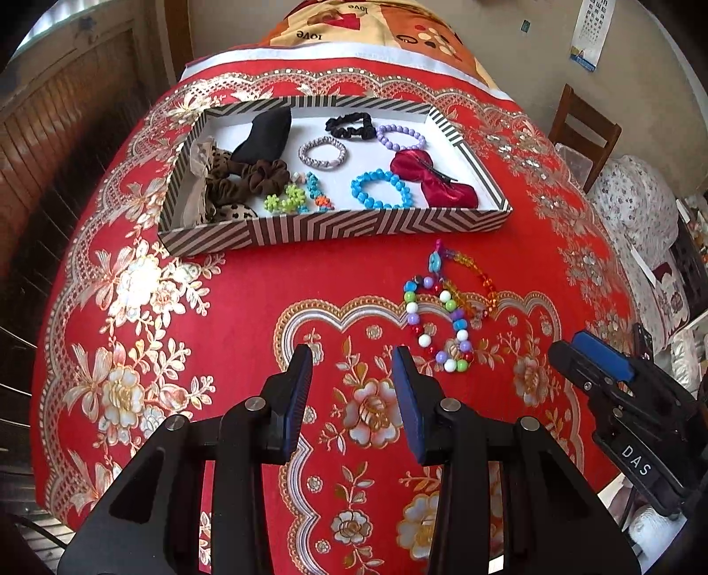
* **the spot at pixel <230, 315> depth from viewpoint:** 0.191 m
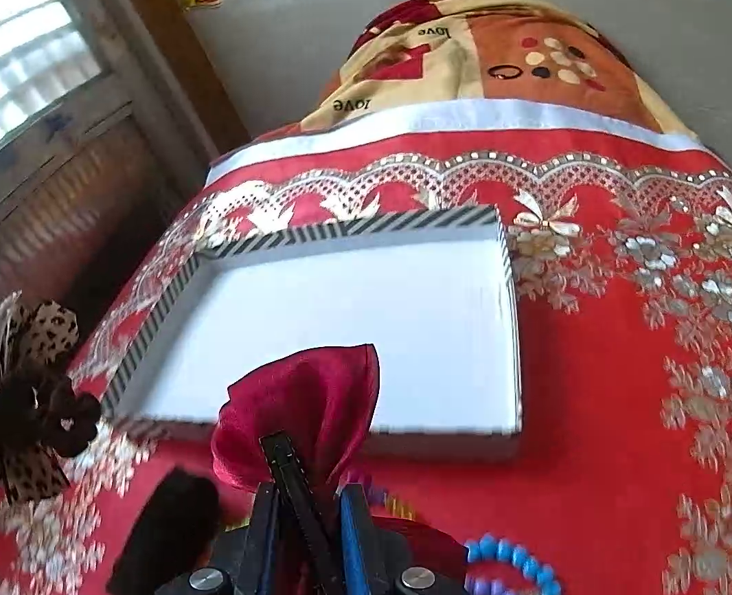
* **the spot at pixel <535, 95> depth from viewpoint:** 0.451 m
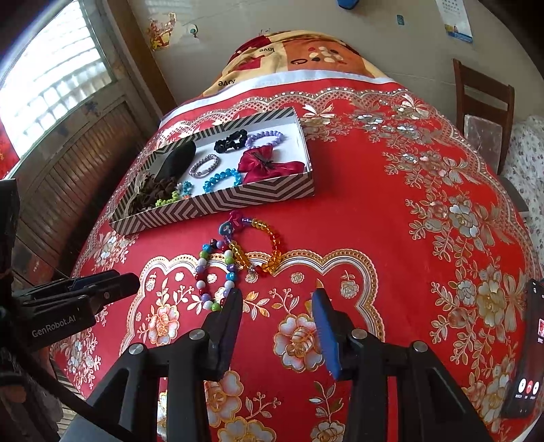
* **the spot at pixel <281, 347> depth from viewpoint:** 0.155 m
